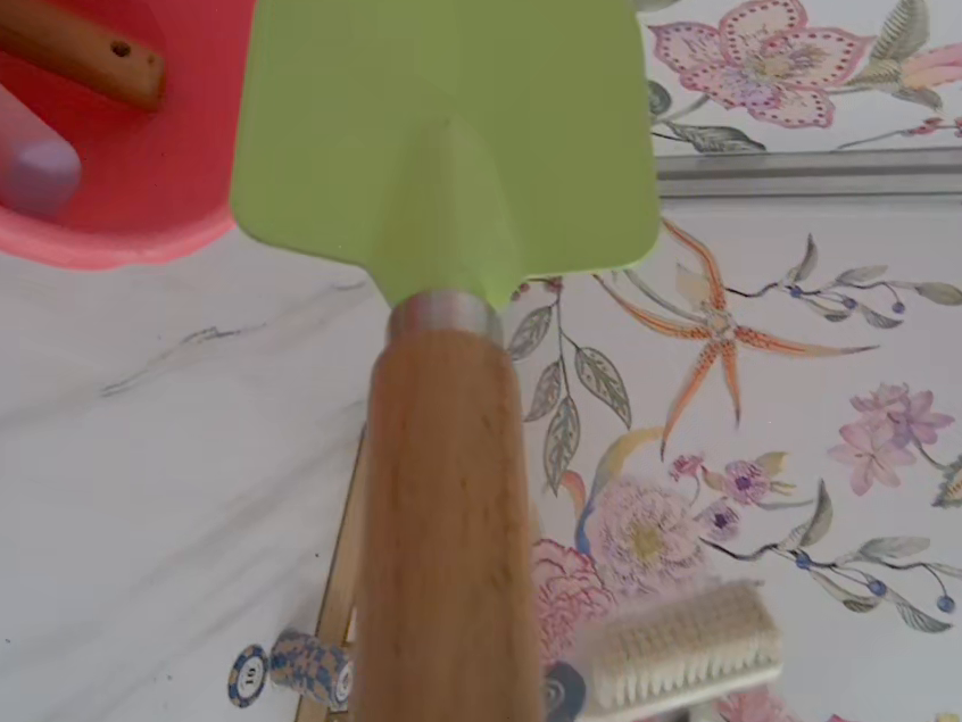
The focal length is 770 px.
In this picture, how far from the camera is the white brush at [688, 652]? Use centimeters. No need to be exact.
31 cm
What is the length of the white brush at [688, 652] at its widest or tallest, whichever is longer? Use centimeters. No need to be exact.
8 cm
